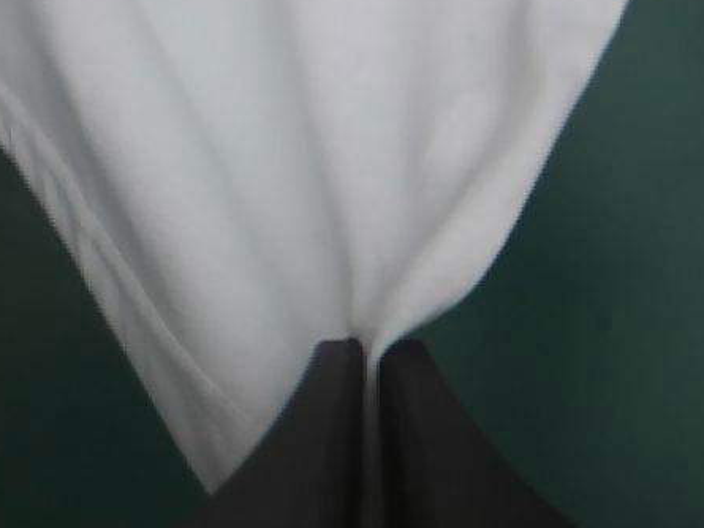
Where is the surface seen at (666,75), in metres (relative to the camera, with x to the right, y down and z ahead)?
(0.095, -0.057, 0.232)

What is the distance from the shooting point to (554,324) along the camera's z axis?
248mm

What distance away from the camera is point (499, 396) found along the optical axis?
25.4 cm

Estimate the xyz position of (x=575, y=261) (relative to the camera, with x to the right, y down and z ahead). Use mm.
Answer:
(69, -1, 244)

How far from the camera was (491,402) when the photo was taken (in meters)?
0.26

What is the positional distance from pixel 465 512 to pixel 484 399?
0.18m

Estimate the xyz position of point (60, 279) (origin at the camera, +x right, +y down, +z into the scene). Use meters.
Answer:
(-0.103, 0.005, 0.281)

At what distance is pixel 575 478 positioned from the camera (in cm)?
25.3

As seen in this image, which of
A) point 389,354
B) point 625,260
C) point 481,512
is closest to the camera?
point 481,512

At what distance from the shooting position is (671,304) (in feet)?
0.79

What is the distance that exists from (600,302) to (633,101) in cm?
6.2

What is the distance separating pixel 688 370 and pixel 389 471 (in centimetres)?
17.2

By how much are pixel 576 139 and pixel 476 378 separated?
8.2 centimetres

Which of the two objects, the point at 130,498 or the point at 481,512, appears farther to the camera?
the point at 130,498

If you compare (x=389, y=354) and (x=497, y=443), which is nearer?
(x=389, y=354)

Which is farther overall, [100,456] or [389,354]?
[100,456]

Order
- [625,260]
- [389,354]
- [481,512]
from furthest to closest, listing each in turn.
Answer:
1. [625,260]
2. [389,354]
3. [481,512]

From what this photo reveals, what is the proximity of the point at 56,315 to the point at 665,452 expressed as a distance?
0.21 m

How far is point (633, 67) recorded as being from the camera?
234mm

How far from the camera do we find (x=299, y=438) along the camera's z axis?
91 millimetres

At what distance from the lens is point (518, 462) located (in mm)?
256

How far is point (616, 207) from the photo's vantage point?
239mm
